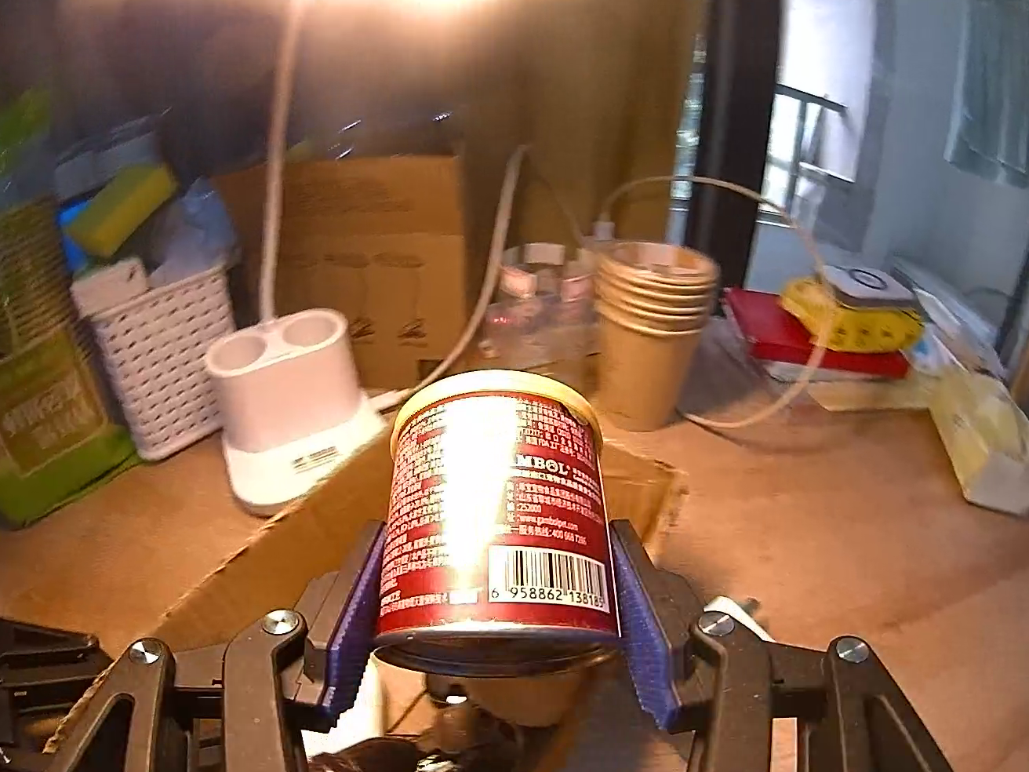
Query: Is the red can more than 11 centimetres wide, edge to edge? Reply YES or NO.
Result: NO
Query: Which has more distance from the camera: the red can or the box at 370,231?
Result: the box
